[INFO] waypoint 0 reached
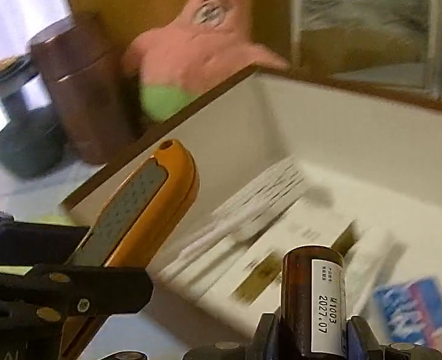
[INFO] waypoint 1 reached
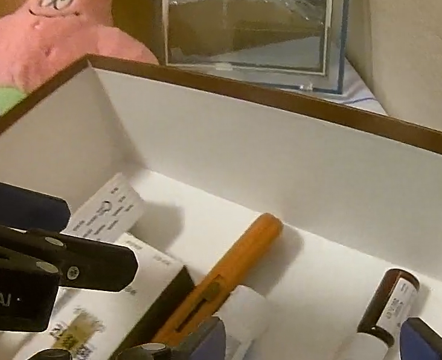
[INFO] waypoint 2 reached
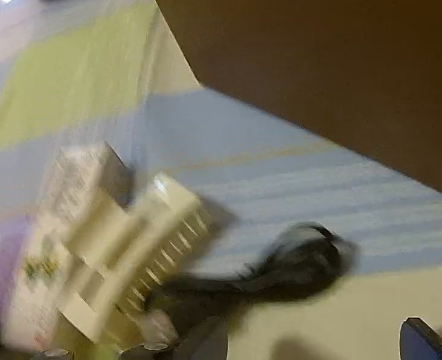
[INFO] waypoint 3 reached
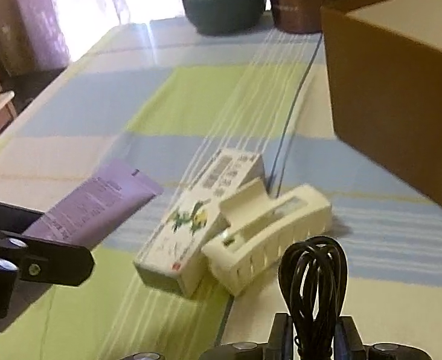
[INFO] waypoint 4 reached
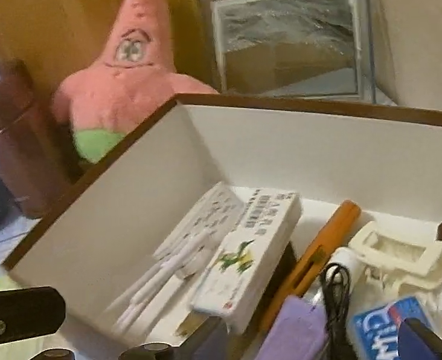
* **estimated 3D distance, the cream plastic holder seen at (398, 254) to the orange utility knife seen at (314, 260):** 0.067 m
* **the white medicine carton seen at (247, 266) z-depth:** 0.314 m
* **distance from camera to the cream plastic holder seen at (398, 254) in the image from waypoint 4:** 0.330 m
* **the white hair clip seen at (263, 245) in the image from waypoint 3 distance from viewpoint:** 0.273 m
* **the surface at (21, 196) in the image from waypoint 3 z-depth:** 0.425 m
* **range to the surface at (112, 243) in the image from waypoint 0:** 0.184 m
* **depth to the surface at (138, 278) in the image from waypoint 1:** 0.274 m
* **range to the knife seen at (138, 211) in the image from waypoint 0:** 0.190 m
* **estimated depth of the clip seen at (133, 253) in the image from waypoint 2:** 0.205 m
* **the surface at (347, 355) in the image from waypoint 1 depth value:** 0.226 m
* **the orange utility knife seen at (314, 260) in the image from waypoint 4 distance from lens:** 0.342 m
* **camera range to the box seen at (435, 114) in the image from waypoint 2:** 0.156 m
